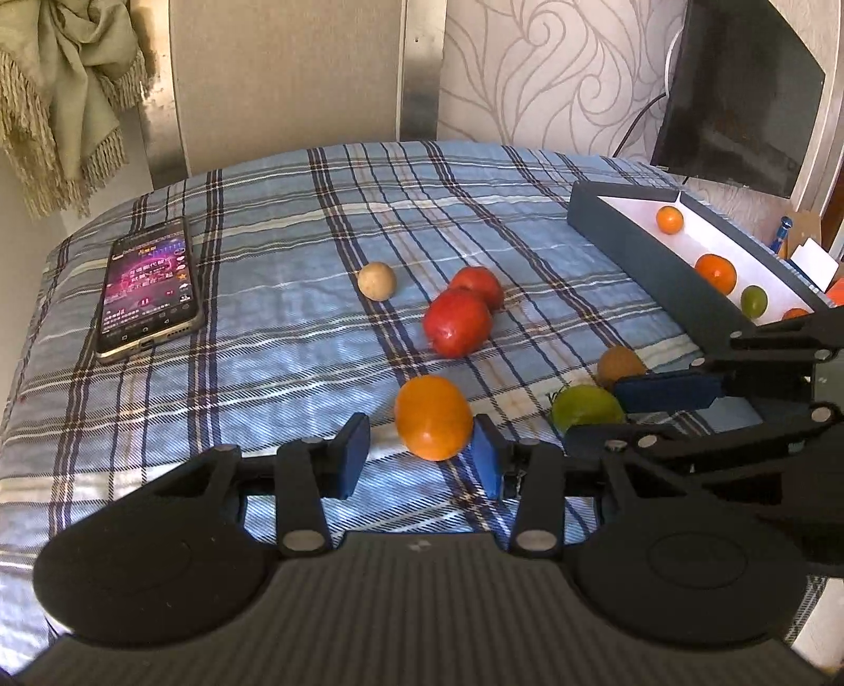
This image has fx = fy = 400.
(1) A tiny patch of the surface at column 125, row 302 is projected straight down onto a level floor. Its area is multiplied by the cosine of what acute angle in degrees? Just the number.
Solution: 1
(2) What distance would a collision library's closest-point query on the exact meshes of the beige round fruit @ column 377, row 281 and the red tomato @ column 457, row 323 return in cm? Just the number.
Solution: 4.0
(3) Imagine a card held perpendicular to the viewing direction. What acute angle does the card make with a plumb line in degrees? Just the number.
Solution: 45
